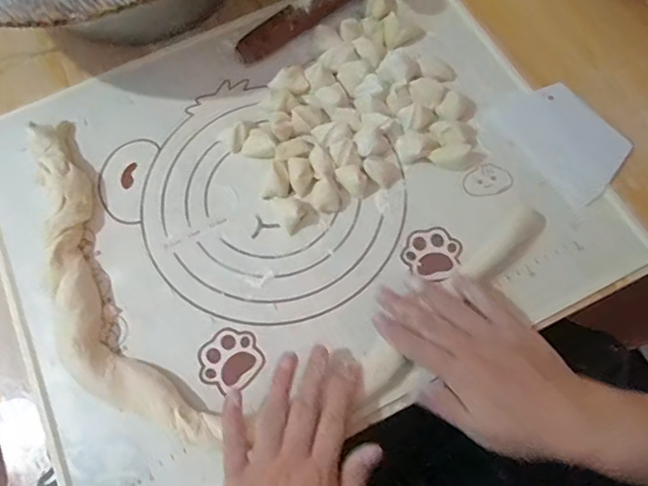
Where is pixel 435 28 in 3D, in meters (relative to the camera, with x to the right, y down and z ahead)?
(0.114, -0.219, 0.525)

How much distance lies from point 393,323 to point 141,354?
0.666 feet

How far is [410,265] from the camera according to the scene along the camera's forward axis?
1.418ft

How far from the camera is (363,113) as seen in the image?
46.9 centimetres

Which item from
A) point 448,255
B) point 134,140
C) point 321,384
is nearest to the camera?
point 321,384

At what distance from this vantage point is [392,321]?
38.9cm

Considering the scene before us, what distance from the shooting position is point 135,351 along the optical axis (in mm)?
418

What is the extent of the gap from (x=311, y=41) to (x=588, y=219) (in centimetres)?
30.7

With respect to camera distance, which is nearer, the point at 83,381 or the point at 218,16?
the point at 83,381

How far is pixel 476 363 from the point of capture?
14.60 inches

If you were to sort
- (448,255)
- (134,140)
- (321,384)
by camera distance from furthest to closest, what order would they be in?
(134,140), (448,255), (321,384)

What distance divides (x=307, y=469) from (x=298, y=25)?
0.40m

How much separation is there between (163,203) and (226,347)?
14.4cm

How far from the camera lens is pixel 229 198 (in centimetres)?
46.0

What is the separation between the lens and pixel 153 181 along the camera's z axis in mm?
472

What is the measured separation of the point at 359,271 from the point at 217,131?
19.1 centimetres

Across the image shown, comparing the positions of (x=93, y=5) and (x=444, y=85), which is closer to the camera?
(x=93, y=5)

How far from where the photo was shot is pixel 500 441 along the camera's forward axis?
357 mm

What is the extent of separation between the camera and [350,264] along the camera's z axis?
0.43m

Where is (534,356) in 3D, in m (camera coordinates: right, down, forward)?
(0.151, 0.081, 0.372)

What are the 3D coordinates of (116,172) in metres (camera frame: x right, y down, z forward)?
(-0.192, -0.066, 0.477)

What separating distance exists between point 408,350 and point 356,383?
0.05 m
